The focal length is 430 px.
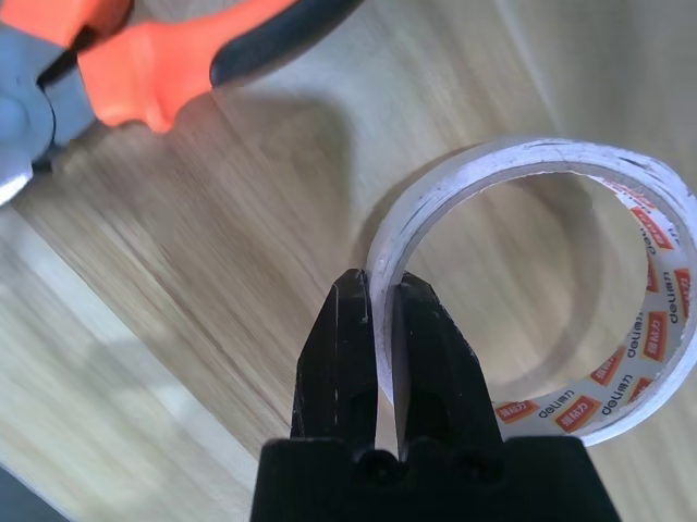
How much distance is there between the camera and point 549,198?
0.13 m

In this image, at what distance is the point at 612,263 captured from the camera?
0.14m

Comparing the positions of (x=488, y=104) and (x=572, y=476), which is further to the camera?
(x=488, y=104)

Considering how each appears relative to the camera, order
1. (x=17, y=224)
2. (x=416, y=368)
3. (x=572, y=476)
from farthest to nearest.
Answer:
(x=17, y=224)
(x=416, y=368)
(x=572, y=476)

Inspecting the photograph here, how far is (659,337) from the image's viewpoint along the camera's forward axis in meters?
0.12

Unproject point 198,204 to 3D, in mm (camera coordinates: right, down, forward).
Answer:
(-39, -15, 115)

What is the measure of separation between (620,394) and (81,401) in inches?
6.08

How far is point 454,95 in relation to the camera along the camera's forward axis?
0.12 metres

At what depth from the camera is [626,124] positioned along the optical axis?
0.433 feet

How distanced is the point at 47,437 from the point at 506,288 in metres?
0.14

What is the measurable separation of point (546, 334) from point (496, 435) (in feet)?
0.28

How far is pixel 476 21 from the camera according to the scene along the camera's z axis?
11.8 centimetres

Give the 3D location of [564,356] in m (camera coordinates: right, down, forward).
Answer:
(0.076, 0.033, 0.147)

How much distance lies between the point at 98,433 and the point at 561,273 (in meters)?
0.15

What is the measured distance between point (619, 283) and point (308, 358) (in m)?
0.12

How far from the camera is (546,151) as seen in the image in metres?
0.10

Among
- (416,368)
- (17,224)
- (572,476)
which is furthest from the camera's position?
(17,224)

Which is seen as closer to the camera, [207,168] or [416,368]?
[416,368]

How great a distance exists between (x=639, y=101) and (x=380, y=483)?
0.452 ft

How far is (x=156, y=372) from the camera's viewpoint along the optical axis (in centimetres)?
12.2

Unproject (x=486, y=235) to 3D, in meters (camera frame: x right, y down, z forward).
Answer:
(0.044, -0.007, 0.132)

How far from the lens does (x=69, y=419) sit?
12.0 centimetres

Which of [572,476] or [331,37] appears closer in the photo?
[572,476]
